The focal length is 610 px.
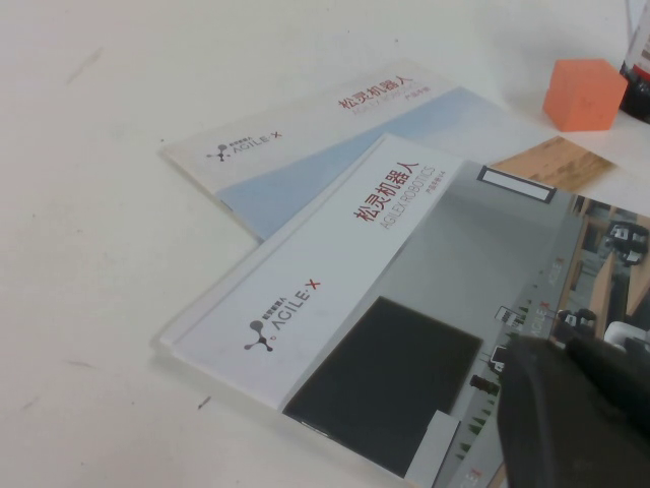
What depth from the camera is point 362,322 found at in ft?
0.961

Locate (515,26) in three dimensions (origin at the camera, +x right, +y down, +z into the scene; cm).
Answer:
(19.0, -21.8, 60.1)

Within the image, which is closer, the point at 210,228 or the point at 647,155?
the point at 210,228

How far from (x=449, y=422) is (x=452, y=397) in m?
0.013

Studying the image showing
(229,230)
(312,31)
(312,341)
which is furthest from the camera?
(312,31)

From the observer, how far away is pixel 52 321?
294 millimetres

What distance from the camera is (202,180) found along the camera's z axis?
38.6 centimetres

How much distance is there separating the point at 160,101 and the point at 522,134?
0.266 m

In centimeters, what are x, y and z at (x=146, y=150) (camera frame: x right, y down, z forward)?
(-11.4, -6.7, 41.1)

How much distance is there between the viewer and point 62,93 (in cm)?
46.8

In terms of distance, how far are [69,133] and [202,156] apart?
0.317 feet

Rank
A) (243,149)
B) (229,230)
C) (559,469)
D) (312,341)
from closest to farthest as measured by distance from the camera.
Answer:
(559,469) → (312,341) → (229,230) → (243,149)

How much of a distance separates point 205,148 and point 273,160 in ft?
0.158

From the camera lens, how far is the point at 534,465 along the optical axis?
0.218 feet

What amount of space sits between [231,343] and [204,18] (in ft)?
1.350

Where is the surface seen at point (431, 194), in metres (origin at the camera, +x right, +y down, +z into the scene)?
(0.069, -0.035, 0.377)

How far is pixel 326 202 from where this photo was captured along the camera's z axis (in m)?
0.369

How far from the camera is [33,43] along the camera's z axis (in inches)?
21.05

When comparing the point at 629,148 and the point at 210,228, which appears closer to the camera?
the point at 210,228

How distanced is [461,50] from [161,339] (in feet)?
1.321

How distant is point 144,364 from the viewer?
27.5 centimetres

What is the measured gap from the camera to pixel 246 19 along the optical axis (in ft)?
1.944

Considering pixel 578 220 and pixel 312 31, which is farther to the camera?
pixel 312 31
